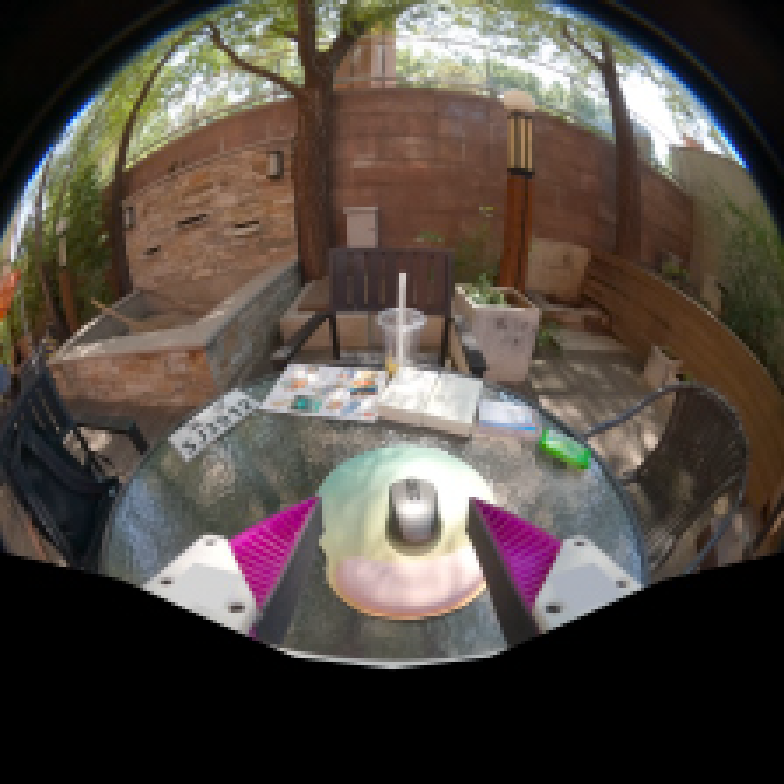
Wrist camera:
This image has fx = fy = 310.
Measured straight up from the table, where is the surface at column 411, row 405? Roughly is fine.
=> 1 in
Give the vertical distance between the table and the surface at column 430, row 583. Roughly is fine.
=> 1 in
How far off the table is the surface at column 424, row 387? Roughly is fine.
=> 1 in
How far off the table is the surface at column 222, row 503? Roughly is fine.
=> 0 in
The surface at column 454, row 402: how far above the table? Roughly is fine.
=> 1 in
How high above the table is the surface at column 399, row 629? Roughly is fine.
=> 0 in
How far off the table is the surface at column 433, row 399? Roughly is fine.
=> 1 in
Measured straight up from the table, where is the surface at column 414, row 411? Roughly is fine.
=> 1 in
